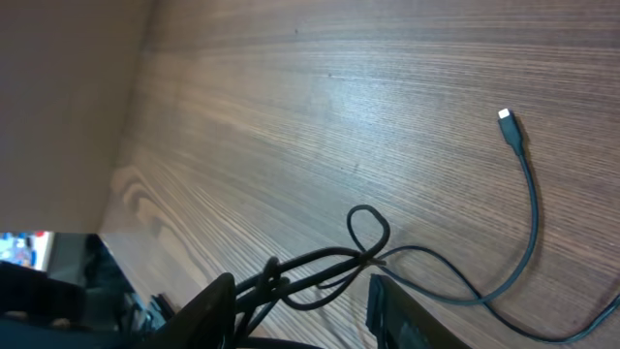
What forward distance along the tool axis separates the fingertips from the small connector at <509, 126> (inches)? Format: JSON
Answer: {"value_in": 7.0}
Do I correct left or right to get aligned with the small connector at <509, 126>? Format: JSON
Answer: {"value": "right"}
